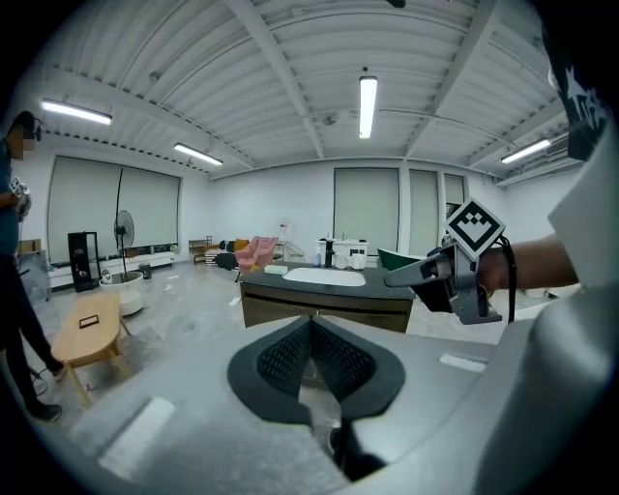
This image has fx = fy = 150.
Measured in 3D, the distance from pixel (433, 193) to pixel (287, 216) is 3.8m.
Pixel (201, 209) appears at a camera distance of 4.0m.
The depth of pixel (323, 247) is 3.0m.
